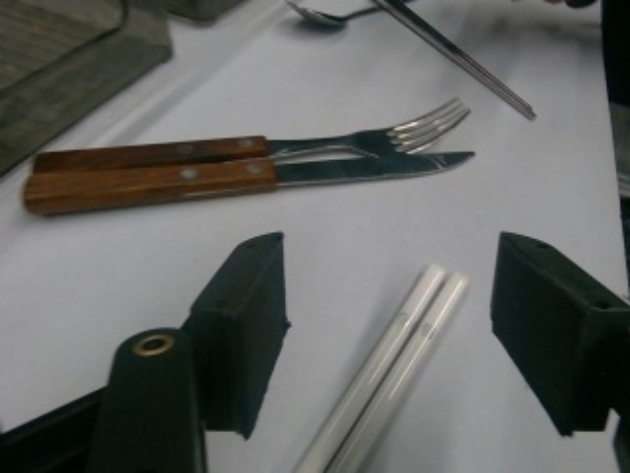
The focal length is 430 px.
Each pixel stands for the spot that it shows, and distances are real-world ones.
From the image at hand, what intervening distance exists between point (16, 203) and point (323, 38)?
209 millimetres

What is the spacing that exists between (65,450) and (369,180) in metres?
0.168

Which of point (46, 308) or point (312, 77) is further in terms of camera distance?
point (312, 77)

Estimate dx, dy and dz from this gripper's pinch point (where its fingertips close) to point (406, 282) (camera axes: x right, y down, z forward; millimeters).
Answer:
(18, 12, 61)

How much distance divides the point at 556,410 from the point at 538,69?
0.288 meters

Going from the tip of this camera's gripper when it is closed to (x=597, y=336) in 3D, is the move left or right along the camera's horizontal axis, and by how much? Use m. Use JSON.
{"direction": "right", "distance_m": 0.026}

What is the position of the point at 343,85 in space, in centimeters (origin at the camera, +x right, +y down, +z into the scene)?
(1.8, -9.2, 26.0)

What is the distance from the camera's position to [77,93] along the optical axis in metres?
0.212

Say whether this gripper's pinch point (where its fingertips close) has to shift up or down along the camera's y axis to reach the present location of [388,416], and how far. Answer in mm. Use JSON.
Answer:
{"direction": "down", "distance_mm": 52}

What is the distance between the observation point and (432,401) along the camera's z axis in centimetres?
14.3

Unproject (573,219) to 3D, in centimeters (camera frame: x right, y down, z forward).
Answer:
(12.8, -0.8, 20.0)

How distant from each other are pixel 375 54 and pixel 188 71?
4.81 inches

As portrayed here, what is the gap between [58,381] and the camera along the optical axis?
14.3 centimetres

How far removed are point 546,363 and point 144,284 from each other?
5.51 inches

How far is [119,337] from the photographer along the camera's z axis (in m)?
0.153

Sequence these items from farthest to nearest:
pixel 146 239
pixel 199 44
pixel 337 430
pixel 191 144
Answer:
1. pixel 199 44
2. pixel 191 144
3. pixel 146 239
4. pixel 337 430

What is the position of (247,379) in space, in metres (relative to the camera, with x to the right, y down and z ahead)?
(-0.011, 0.024, 0.073)

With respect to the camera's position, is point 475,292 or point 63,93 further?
point 63,93

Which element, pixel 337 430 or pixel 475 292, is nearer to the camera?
pixel 337 430

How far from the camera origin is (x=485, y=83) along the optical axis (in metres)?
0.273

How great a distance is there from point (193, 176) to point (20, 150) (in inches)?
3.03

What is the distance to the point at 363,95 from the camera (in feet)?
0.839

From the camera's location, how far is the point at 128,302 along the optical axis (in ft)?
0.530

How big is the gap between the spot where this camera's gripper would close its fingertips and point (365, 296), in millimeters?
58

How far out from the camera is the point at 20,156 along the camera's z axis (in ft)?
0.646

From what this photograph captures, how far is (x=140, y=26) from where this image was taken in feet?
0.765

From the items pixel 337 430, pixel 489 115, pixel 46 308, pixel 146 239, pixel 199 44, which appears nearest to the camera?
pixel 337 430
